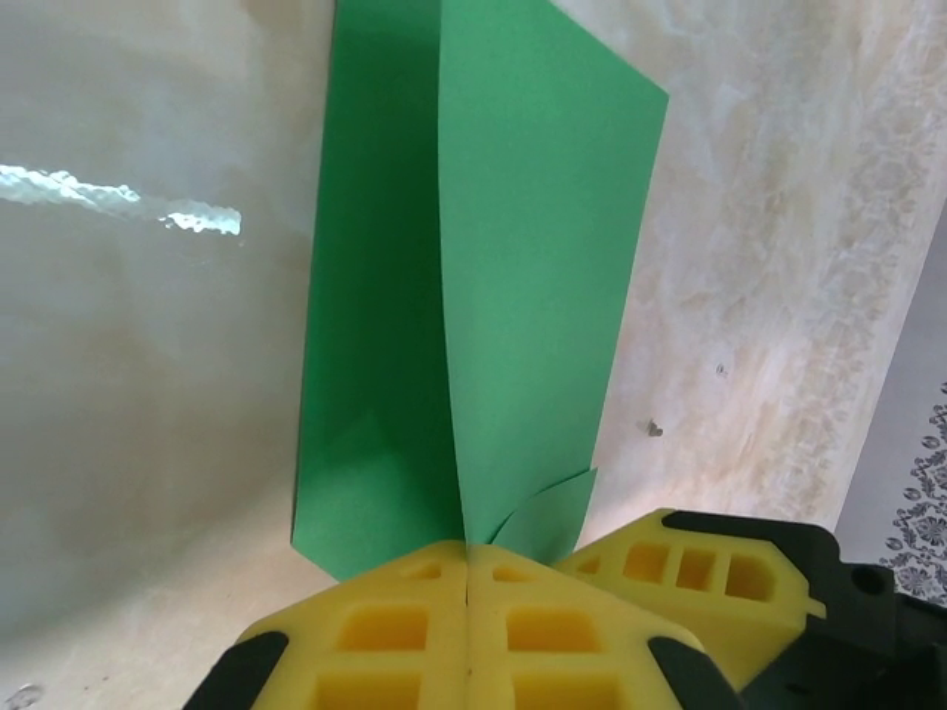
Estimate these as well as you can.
Q: How far are the tips of the gripper jaws from the paper seen at (491, 136)? Reply in plain English.
A: About 7.0 centimeters.
